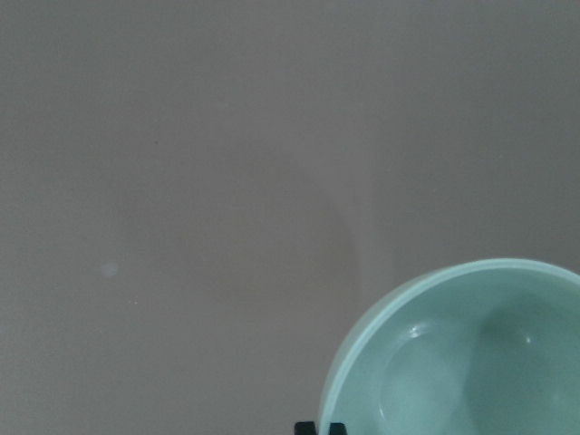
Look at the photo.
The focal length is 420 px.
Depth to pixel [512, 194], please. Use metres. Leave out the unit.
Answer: 0.296
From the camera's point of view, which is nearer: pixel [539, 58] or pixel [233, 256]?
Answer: pixel [233, 256]
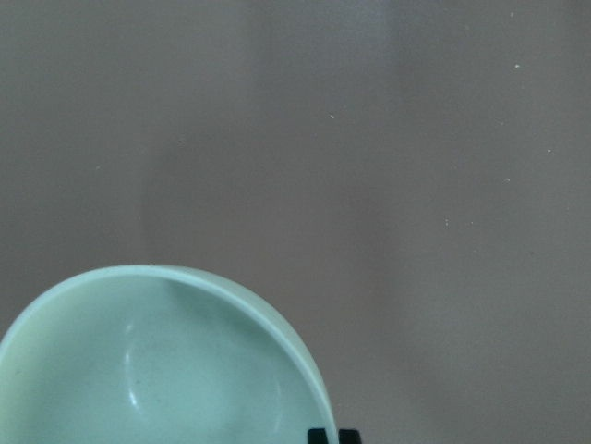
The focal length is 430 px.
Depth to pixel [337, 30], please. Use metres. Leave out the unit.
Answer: 0.325
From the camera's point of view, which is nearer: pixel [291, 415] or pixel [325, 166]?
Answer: pixel [291, 415]
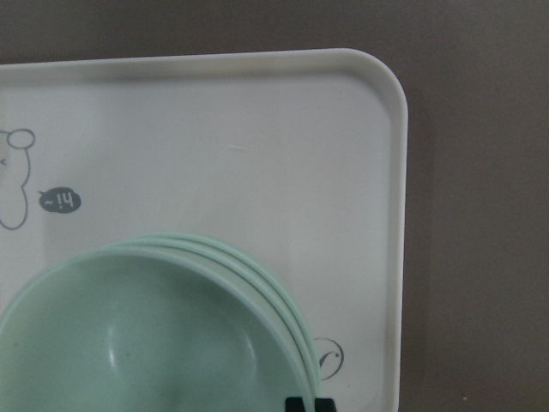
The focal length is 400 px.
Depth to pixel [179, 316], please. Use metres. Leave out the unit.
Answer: 0.214
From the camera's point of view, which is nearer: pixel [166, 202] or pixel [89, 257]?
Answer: pixel [89, 257]
